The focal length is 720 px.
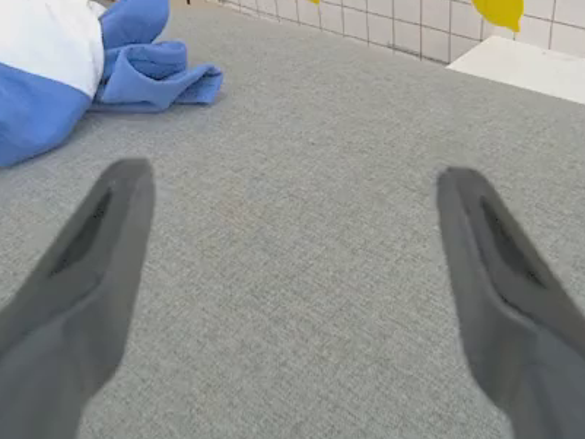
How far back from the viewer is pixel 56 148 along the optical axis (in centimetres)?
39.3

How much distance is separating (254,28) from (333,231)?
26.5cm

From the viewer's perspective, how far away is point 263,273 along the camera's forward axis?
29.4 centimetres

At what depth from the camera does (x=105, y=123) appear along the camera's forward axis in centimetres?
41.0

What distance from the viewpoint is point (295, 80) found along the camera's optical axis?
441 millimetres

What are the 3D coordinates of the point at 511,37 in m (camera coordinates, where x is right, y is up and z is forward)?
(0.295, 0.245, 0.957)

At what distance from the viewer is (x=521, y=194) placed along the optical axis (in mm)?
325

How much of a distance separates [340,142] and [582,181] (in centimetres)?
11.6

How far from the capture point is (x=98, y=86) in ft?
1.32

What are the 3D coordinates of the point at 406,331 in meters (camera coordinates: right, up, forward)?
(0.040, -0.039, 0.264)

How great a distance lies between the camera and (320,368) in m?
0.25

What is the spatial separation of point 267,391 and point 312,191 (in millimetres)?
114

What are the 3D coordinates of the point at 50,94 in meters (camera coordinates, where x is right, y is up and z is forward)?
(-0.130, 0.067, 0.378)

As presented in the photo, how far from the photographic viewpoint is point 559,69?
89.2 cm

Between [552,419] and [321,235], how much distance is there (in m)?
0.24

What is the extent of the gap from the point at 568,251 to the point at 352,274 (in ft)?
0.28

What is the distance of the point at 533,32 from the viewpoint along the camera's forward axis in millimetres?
931
